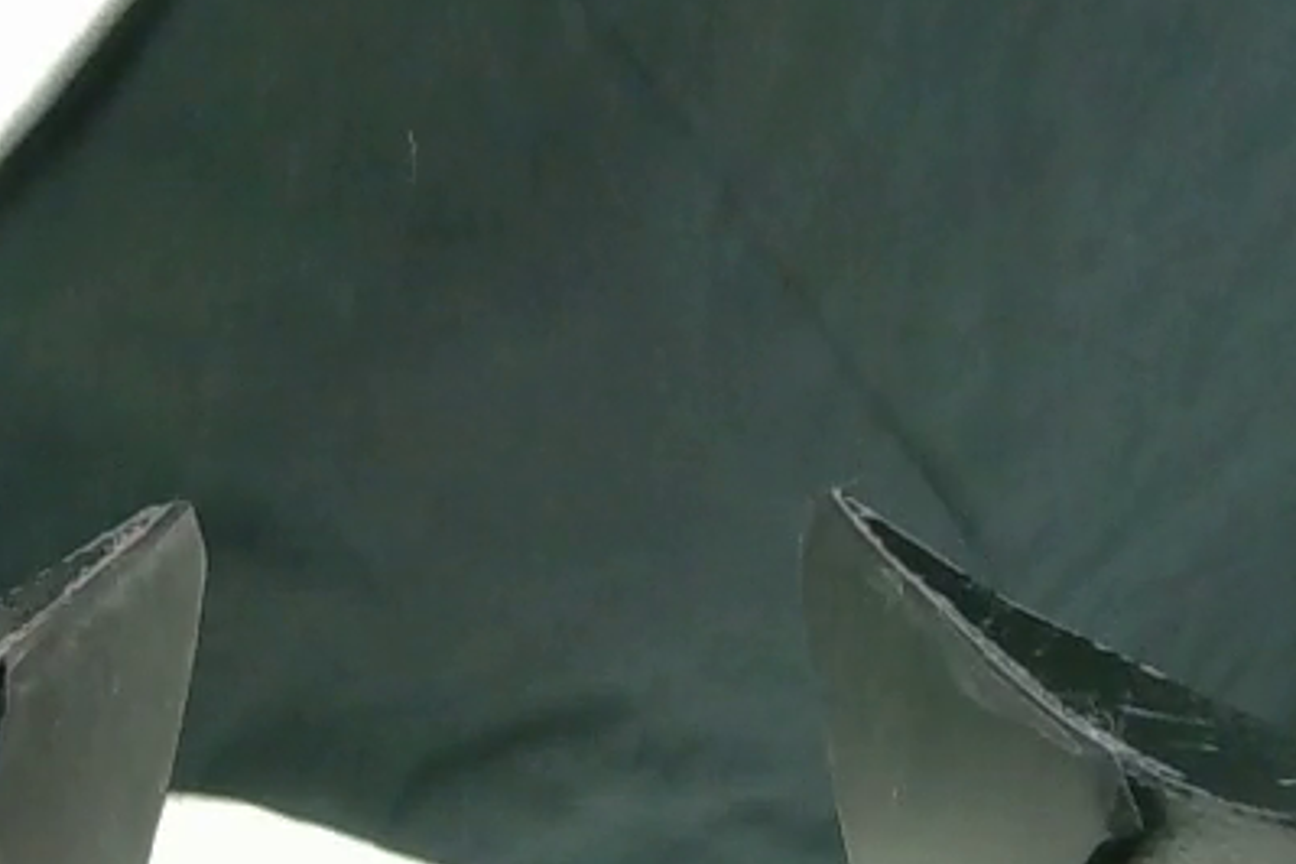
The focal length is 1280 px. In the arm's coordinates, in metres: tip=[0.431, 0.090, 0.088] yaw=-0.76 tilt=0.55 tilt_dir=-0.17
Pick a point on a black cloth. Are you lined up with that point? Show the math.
Black cloth: at (862, 37)
Spot straight below the gripper: (278, 246)
Error right in the image: about 0.117 m
Error up in the image: about 0.016 m
Image right, in the arm's axes = (cos(yaw), sin(yaw)) = (cos(-0.76), sin(-0.76)) = (0.725, -0.689)
Image up, in the arm's axes = (-sin(yaw), cos(yaw)) = (0.689, 0.725)
Move = error right * image right + error up * image up = 0.117 * (0.725, -0.689) + 0.016 * (0.689, 0.725) = (0.096, -0.069) m
Target = tip + move = (0.431, 0.090) + (0.096, -0.069) = (0.527, 0.021) m
Distance to move = sqrt(0.096^2 + (-0.069)^2) = 0.118 m
Lined up (within 0.02 m)? 0.118 >= 0.02, so no
